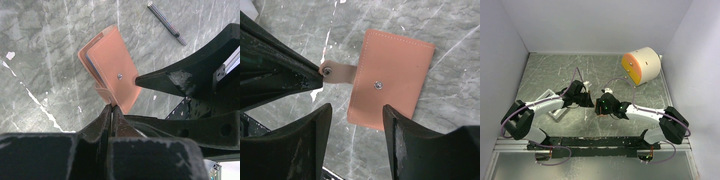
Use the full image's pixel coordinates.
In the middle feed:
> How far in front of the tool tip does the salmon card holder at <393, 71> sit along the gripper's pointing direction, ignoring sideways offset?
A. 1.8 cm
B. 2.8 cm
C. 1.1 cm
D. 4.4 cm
B
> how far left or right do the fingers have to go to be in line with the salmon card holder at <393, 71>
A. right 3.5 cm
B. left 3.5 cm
A
